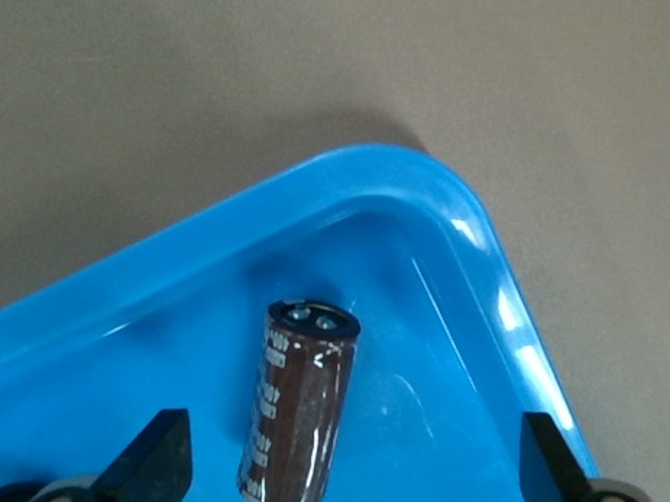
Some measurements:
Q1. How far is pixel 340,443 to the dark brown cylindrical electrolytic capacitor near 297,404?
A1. 1.9 in

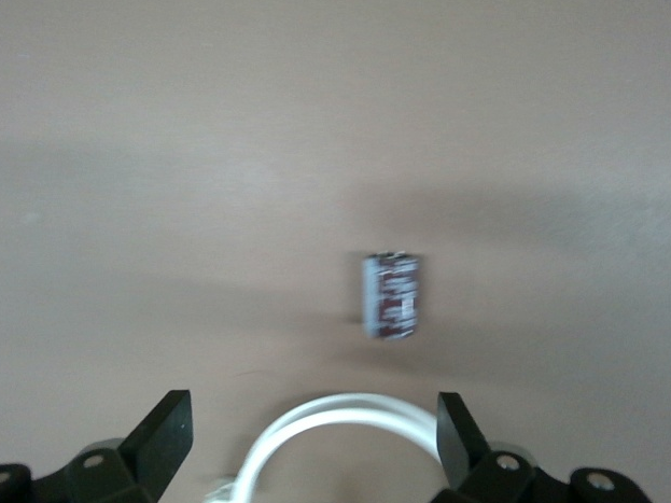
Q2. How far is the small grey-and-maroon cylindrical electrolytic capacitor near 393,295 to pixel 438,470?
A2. 5.2 in

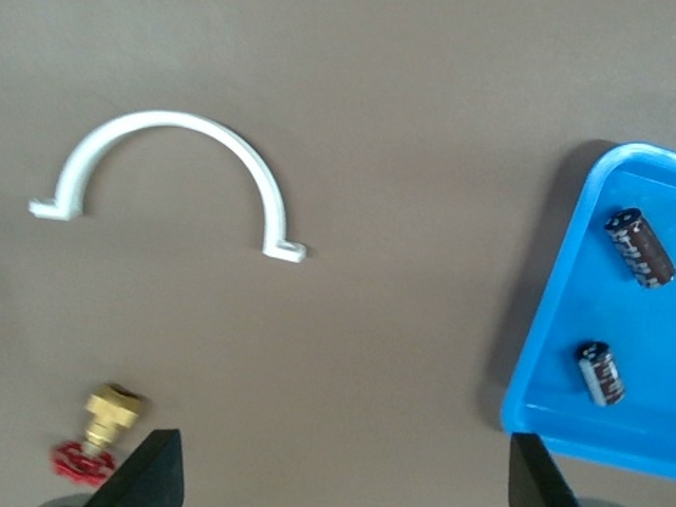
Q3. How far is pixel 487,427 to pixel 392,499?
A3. 4.4 in

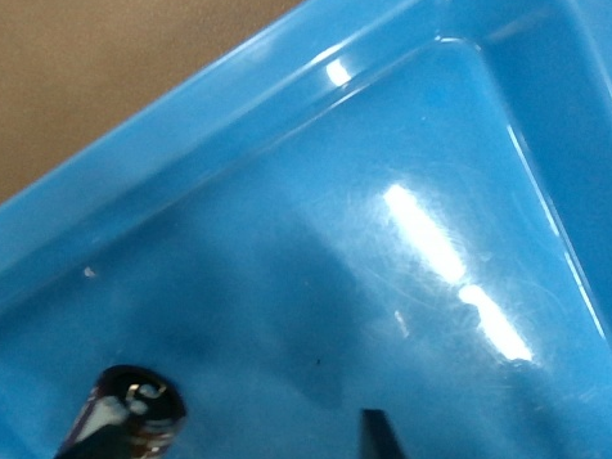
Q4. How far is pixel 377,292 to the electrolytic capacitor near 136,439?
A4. 3.4 in

